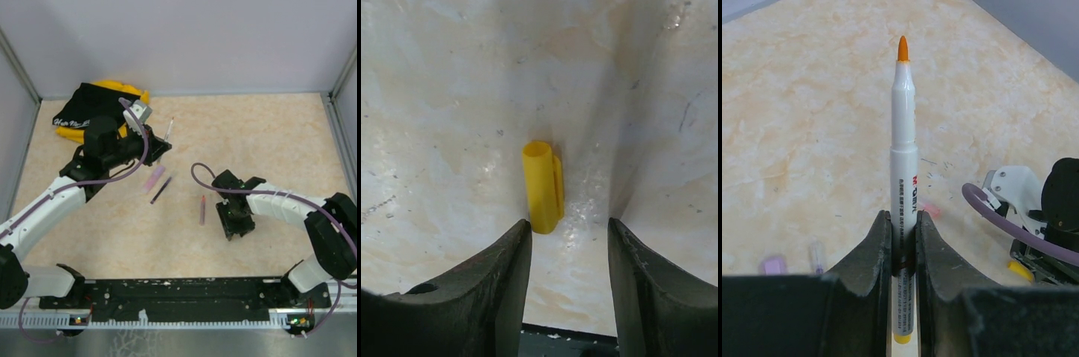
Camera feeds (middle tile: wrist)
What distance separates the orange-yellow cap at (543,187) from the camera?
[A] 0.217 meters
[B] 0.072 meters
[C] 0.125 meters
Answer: C
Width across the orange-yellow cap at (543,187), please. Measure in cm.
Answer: 1.6 centimeters
